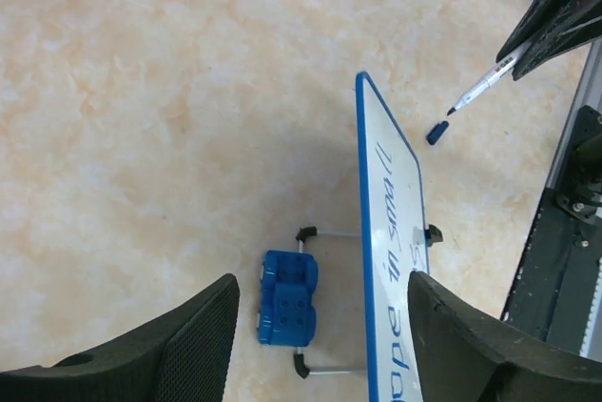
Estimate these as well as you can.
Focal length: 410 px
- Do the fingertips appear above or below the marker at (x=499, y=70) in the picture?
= below
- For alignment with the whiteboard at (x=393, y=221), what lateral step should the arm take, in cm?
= 5.9 to the right
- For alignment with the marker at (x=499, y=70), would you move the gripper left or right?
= right
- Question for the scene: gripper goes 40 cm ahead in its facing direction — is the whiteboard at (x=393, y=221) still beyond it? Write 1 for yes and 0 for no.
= 0
